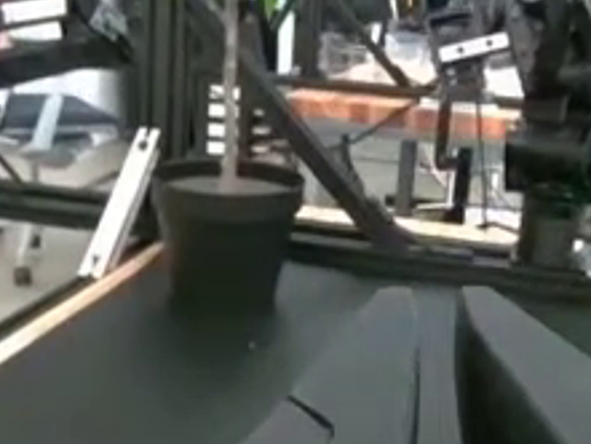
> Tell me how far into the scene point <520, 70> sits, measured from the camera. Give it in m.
0.559
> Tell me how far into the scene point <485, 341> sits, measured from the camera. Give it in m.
0.089
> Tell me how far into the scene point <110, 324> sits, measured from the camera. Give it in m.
0.657
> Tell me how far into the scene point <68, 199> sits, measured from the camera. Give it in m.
0.889
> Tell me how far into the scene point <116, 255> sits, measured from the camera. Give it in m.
0.771
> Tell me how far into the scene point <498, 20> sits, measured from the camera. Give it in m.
0.587
